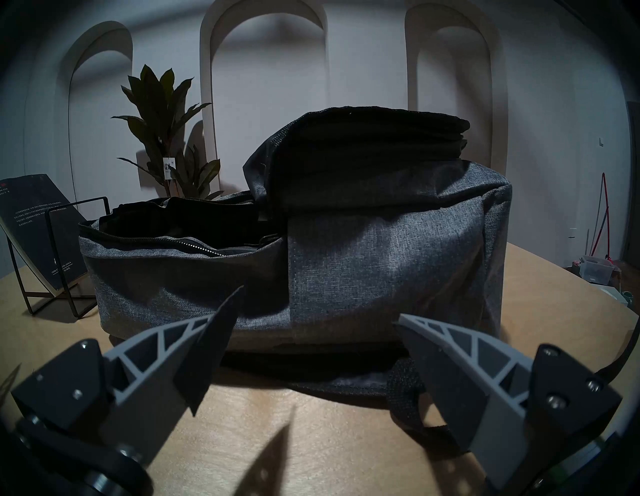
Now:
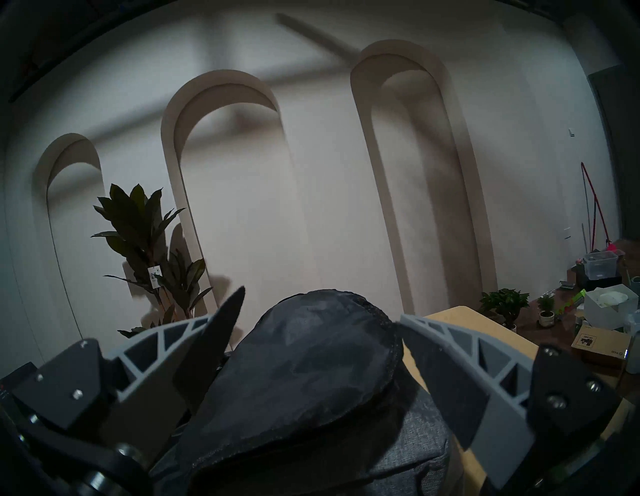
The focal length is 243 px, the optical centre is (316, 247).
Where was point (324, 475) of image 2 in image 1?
[396, 188]
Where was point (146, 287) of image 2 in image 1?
[158, 178]
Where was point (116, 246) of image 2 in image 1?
[136, 129]
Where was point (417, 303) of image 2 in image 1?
hidden
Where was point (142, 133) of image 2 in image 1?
[182, 25]
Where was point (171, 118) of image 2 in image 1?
[213, 16]
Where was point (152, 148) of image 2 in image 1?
[189, 41]
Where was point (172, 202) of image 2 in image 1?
[198, 98]
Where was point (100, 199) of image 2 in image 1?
[130, 79]
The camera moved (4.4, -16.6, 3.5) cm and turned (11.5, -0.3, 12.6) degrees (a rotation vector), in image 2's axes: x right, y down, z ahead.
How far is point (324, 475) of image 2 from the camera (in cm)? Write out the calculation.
Match in image 1: (396, 188)
Lens distortion: too large to triangulate
Depth ~ 13.6 cm
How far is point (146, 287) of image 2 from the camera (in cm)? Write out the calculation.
Match in image 1: (158, 178)
Lens distortion: too large to triangulate
Depth ~ 139.5 cm
